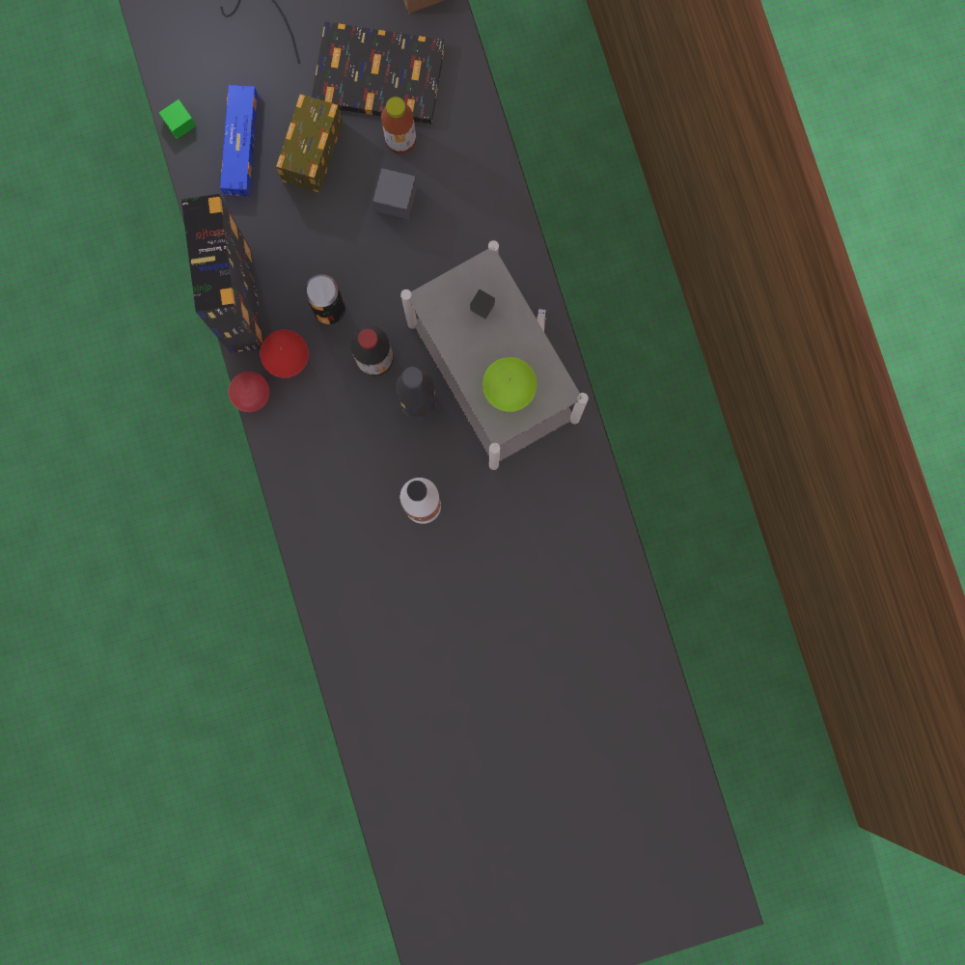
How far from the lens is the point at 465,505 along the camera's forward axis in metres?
2.485

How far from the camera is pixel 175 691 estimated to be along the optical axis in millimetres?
3070

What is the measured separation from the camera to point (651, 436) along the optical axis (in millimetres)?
3128

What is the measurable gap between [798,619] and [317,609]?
3.441ft

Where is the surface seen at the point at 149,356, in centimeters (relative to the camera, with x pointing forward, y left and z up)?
(314.8, 69.5, 26.2)

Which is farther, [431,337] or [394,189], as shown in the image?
[394,189]

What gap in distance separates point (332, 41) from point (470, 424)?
0.692 metres

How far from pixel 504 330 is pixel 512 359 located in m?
0.083

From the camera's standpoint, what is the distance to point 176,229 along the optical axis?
317.9 centimetres

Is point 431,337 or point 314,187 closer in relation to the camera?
point 431,337

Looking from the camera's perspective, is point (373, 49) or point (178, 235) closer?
point (373, 49)

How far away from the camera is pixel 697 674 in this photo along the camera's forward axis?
307.3 cm

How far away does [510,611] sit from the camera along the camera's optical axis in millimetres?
2465

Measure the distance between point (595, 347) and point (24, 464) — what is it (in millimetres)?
1208

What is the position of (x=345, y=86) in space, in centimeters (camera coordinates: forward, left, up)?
(254.2, 23.0, 66.6)

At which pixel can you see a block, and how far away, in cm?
(482, 304), 226.9 cm

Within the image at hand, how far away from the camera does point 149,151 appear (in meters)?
3.198

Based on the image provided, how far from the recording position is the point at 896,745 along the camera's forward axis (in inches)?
99.89
